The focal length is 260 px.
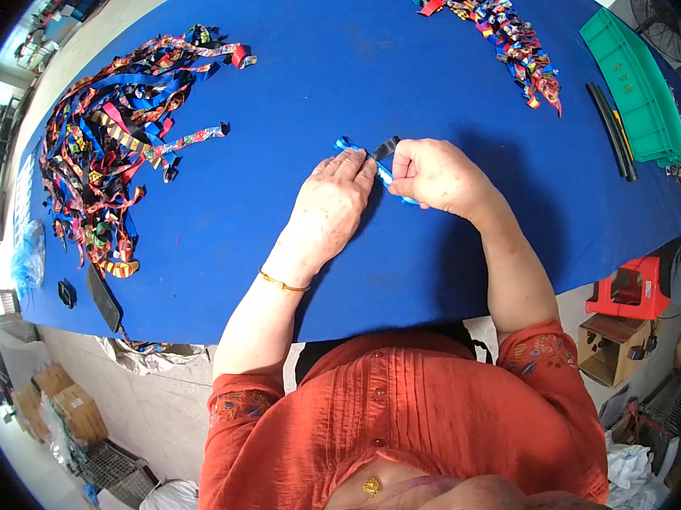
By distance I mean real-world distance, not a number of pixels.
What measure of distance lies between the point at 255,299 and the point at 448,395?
23.9 centimetres

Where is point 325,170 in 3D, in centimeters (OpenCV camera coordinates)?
(-1.8, -9.8, 29.5)

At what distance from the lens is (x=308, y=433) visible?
0.668 ft

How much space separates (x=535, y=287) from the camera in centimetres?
25.1

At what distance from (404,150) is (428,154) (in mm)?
45

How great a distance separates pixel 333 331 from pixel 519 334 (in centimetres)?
25.7

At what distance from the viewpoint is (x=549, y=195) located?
30.7cm

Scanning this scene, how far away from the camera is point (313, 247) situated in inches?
10.90

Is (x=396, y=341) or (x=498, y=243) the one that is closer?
(x=498, y=243)

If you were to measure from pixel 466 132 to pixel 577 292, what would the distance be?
134.5 centimetres

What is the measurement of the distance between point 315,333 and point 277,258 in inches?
5.52

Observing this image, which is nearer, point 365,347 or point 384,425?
point 384,425

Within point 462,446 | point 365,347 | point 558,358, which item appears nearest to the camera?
point 462,446

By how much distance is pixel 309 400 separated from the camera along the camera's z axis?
244 mm

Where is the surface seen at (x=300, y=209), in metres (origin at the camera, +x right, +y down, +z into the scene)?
(-0.044, -0.050, 0.281)

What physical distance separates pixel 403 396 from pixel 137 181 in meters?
0.565

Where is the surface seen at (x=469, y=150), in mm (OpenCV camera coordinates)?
(187, -153, 326)

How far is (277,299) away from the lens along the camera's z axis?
288 millimetres

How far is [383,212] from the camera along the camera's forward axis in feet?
1.125

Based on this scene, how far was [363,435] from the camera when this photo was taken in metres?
0.209

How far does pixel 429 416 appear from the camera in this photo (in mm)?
203

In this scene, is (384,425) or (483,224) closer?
(384,425)

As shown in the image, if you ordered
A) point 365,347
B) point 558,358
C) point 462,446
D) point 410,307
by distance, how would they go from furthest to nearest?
point 365,347
point 410,307
point 558,358
point 462,446
